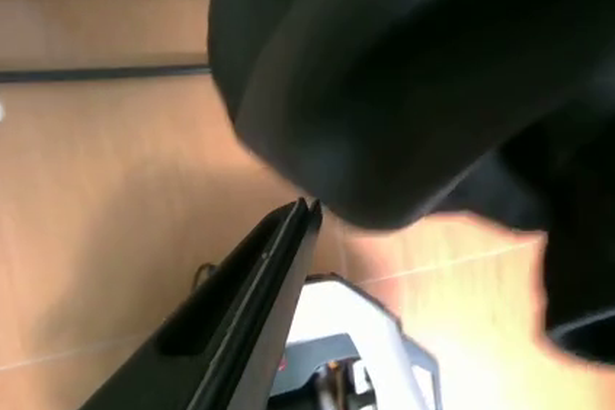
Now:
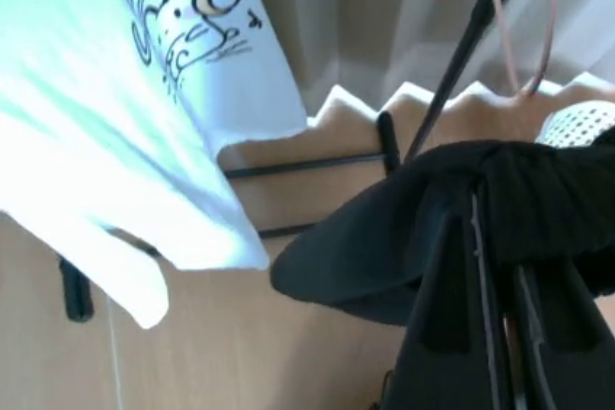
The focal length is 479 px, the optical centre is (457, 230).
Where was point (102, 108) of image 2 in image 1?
out of view
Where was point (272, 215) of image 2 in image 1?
[53, 51]
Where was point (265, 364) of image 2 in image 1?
[52, 245]
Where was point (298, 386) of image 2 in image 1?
[102, 273]
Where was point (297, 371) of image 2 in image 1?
[100, 255]
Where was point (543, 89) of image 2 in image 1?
out of view
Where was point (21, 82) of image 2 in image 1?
out of view
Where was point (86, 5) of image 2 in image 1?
out of view
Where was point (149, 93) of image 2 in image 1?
out of view
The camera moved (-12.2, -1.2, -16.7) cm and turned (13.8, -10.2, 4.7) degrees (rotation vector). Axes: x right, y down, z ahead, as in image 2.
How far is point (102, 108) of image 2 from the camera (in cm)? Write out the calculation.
Same point in image 1: out of view, so can't triangulate
Depth by eye ≈ 33.0 cm
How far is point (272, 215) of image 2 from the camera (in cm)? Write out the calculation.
Same point in image 1: (53, 51)
Lens distortion: too large to triangulate
Depth by eye ≈ 118.9 cm
